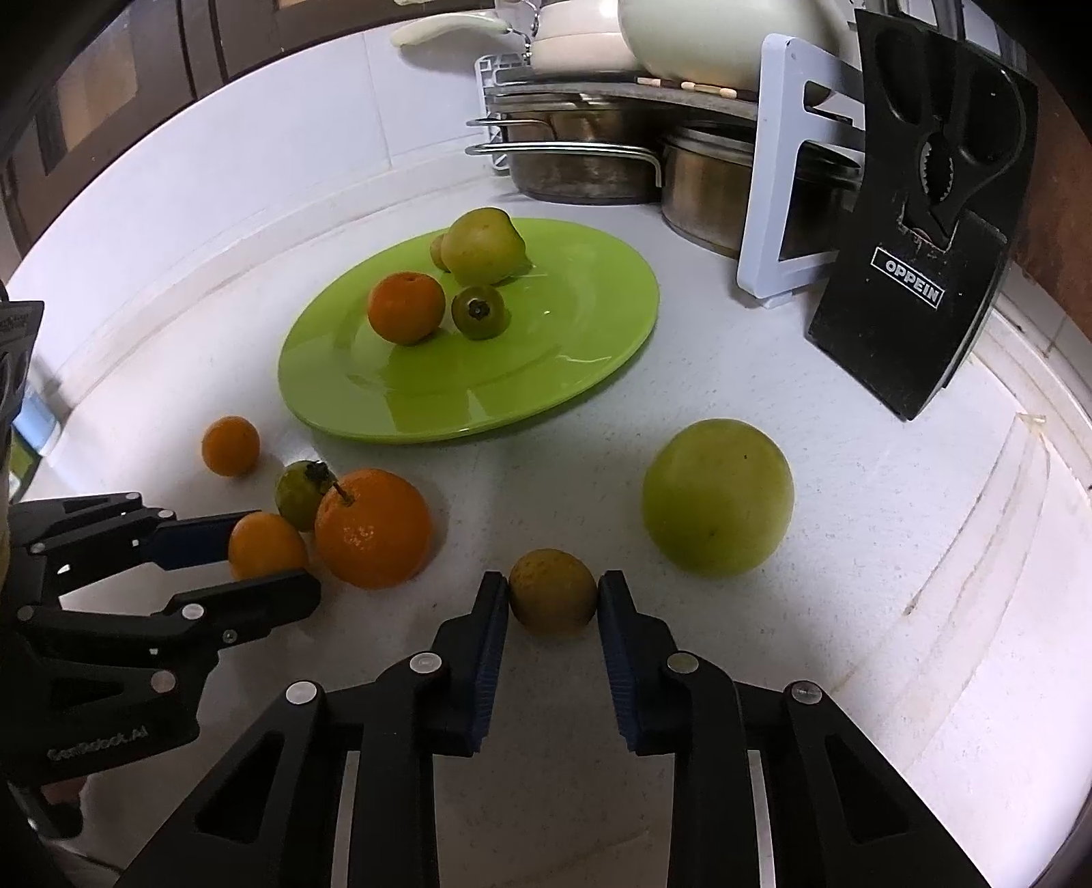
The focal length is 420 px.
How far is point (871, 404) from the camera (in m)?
0.173
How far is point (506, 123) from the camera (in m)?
0.282
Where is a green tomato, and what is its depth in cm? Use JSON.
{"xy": [299, 492], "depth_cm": 13.6}
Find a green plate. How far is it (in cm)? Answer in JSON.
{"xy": [601, 320], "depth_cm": 19.5}
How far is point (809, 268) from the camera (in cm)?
21.1
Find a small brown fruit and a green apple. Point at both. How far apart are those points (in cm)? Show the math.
Small brown fruit: pixel (553, 591), depth: about 10.9 cm
Green apple: pixel (717, 496), depth: about 10.6 cm
Gap in the image plane: about 5.1 cm
Depth gap = 10.9 - 10.6 = 0.3 cm
Distance = sqrt(gap in the image plane^2 + depth gap^2) = sqrt(5.1^2 + 0.3^2) = 5.1 cm
